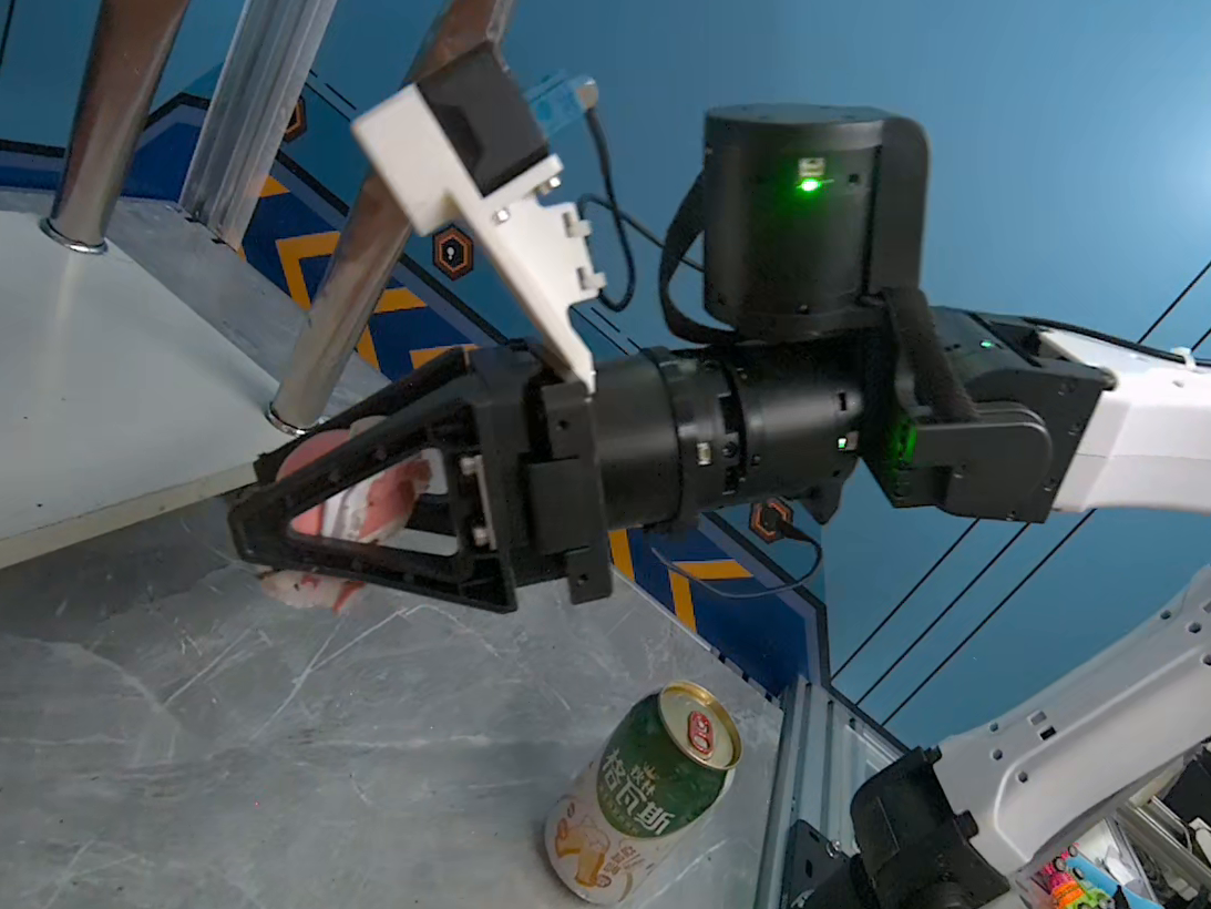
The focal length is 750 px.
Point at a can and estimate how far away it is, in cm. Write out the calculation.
Pixel: (649, 790)
Edge pixels: (557, 877), (723, 706)
Size in the image = √((723 − 557)² + (877 − 706)²) = 238 px
True size ≈ 12.4 cm
Distance from the camera = focal length × true size / size in the image = 750 × 12.4 / 238 = 39.1 cm
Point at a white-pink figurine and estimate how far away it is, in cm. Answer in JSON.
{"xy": [367, 502], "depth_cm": 22.9}
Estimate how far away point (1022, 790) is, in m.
0.41
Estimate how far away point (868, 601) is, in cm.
75.0
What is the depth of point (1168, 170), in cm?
59.4
